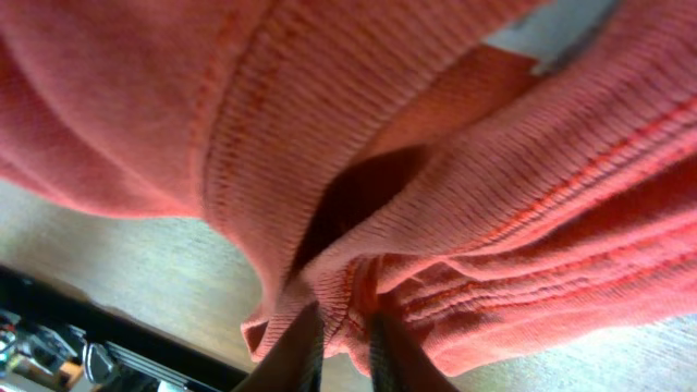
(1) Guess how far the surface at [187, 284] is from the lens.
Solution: 228 millimetres
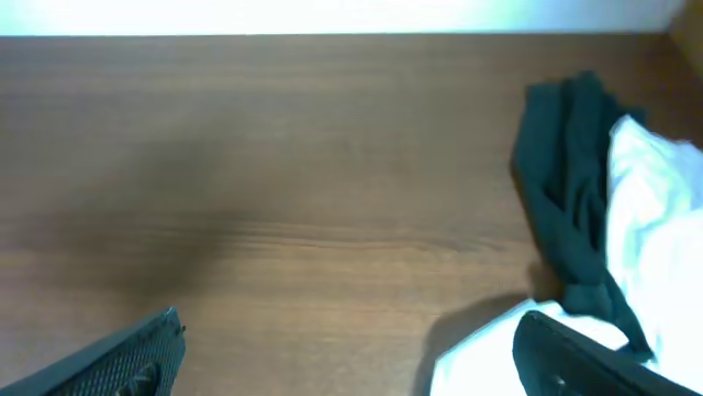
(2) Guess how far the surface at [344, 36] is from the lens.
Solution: 637 millimetres
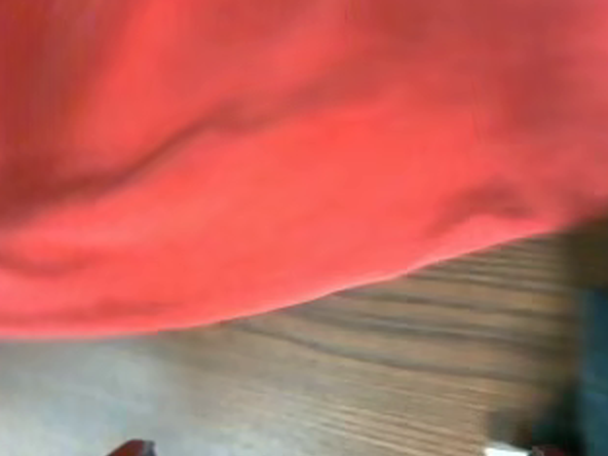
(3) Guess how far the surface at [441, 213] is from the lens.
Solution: 171 millimetres
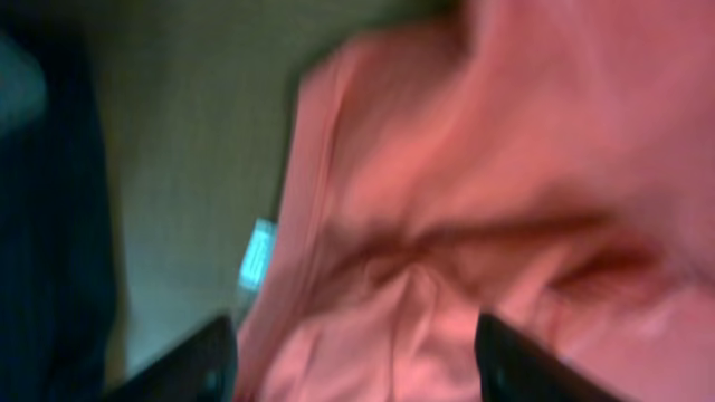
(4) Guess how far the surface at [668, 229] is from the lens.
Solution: 236 millimetres
